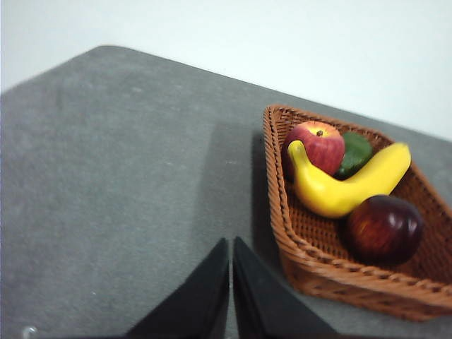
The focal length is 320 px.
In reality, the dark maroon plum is 68 mm wide.
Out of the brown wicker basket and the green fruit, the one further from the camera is the green fruit.
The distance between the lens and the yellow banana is 323 mm.
